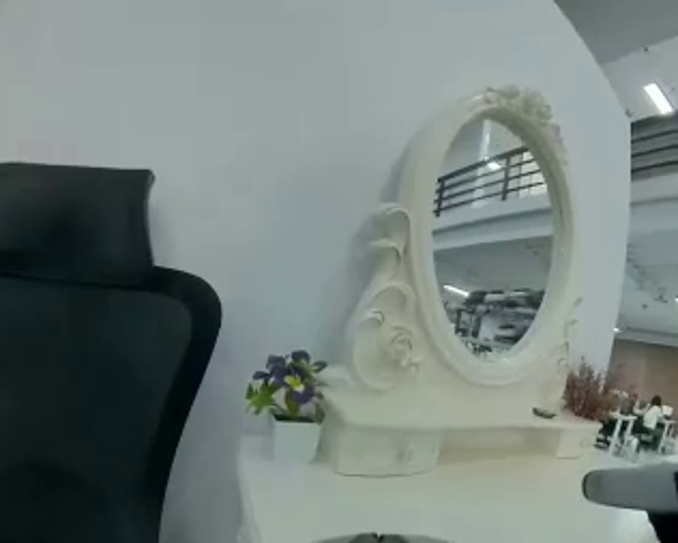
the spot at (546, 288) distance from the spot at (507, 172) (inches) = 12.4
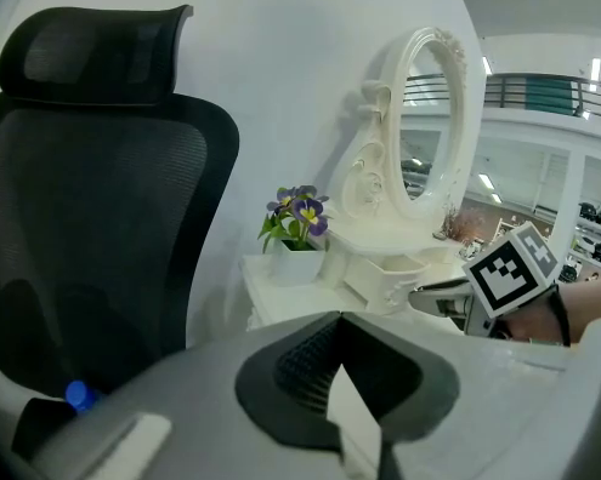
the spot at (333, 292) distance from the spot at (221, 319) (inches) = 10.7
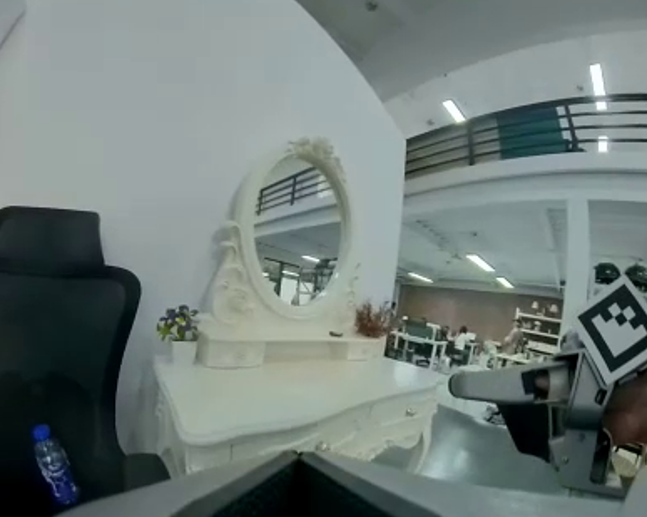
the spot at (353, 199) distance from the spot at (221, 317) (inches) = 29.1
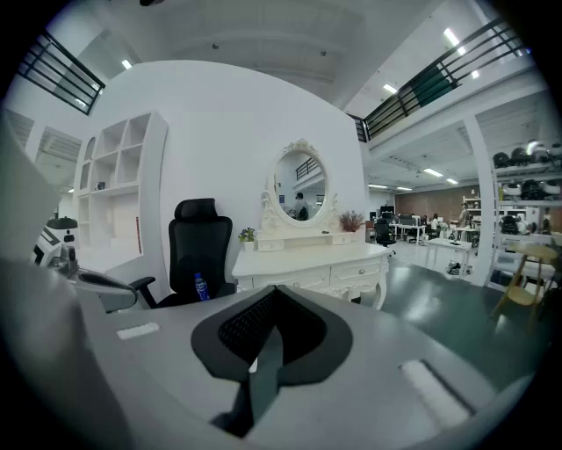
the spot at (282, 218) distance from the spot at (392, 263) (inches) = 117.3
